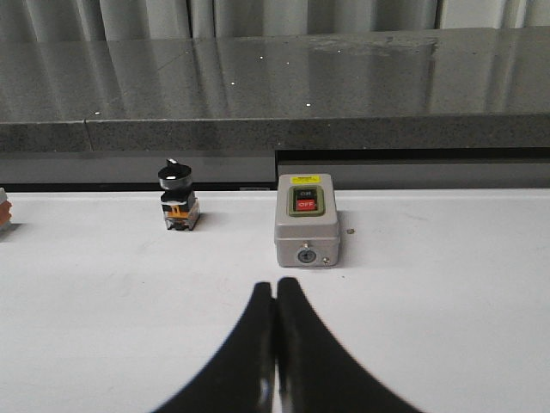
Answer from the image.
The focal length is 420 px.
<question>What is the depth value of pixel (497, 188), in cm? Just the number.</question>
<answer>51</answer>
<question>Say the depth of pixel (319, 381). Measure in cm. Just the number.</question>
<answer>7</answer>
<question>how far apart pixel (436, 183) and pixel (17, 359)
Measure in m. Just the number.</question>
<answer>0.46</answer>
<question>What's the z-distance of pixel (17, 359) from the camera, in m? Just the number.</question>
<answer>0.32</answer>
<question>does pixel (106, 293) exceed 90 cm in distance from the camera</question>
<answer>No</answer>
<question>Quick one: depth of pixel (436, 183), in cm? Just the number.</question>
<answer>51</answer>
